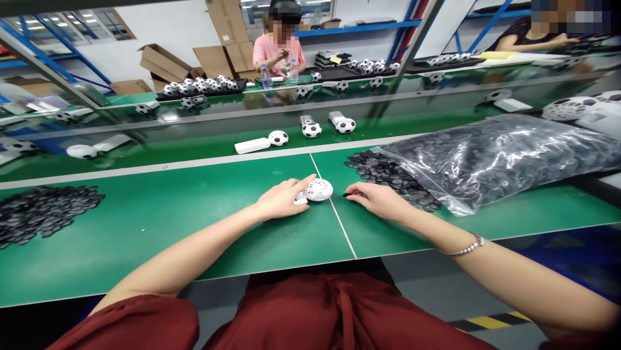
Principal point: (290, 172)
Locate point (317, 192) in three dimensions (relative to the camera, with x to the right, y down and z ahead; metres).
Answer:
(0.055, 0.053, 0.306)

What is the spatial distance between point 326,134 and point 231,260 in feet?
1.856

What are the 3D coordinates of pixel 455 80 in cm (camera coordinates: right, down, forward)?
(202.3, -148.7, 183.2)

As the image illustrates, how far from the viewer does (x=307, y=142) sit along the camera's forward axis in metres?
0.561

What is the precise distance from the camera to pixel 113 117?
3.250ft

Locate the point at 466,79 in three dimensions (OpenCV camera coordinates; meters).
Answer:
(2.022, -1.418, 1.723)

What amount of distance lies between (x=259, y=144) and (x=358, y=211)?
14.81 inches

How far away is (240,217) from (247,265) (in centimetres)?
12.0

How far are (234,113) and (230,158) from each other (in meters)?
1.611

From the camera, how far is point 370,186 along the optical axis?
27.8 cm

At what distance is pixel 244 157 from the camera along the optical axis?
18.97 inches

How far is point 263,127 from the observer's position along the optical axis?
201.1 centimetres

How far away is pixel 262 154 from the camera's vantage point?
0.478 m

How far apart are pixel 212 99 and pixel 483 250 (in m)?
1.309

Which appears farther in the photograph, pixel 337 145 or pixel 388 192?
pixel 337 145

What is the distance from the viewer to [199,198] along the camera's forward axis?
37.9cm

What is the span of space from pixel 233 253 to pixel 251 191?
0.562 ft

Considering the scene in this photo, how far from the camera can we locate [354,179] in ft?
1.258

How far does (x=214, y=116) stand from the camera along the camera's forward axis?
1.715 meters
